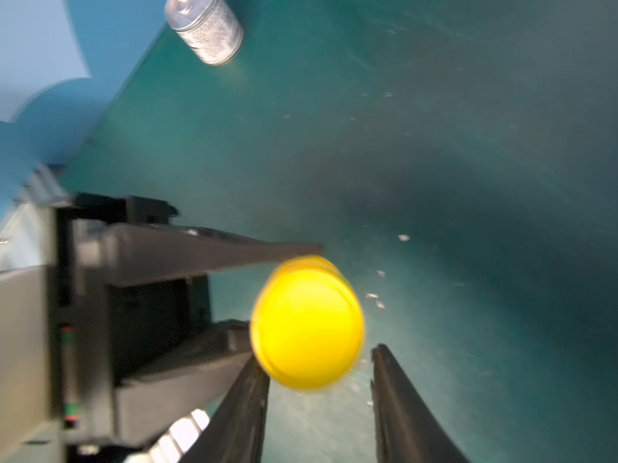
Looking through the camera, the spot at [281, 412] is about 0.261m away.
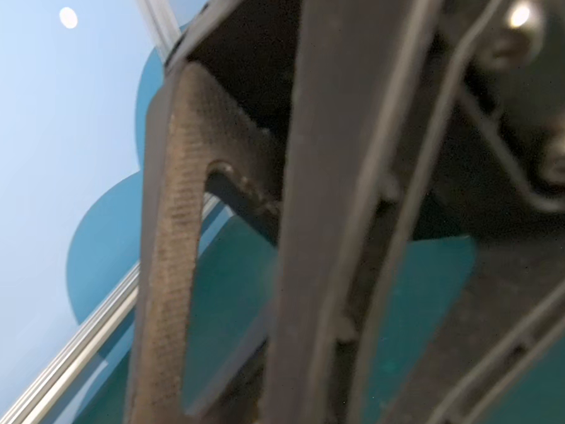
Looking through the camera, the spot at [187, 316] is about 0.076m away.
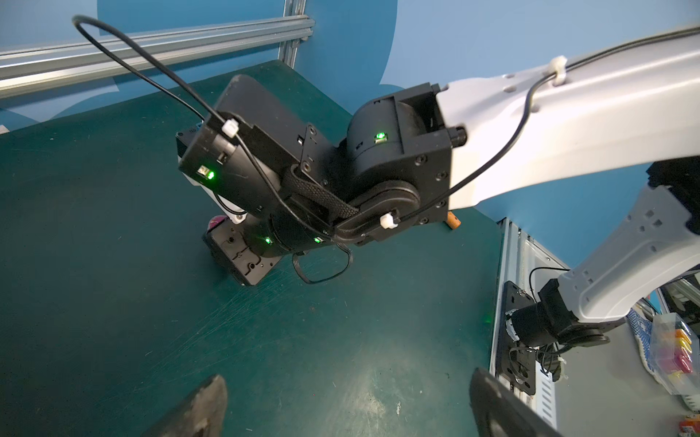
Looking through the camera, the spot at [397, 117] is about 0.165m away.
